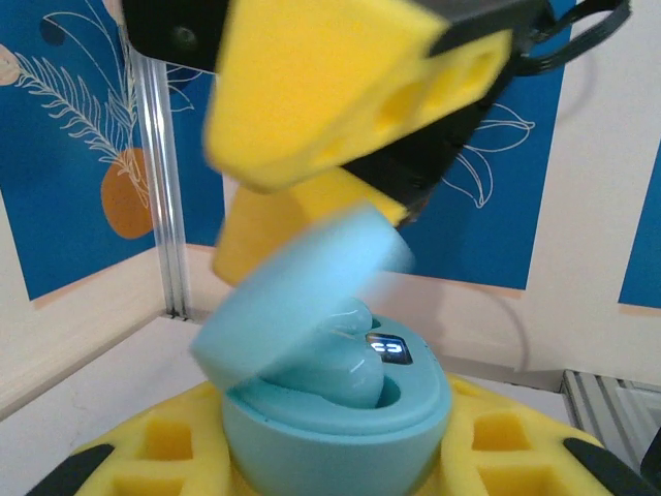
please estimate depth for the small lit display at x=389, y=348 7.8 centimeters.
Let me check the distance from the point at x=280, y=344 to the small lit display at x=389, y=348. 2.6 centimeters.
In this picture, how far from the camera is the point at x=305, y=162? 6.5 centimeters.
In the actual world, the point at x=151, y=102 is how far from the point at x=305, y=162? 75.7 centimeters.
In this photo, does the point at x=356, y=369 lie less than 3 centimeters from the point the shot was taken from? No.
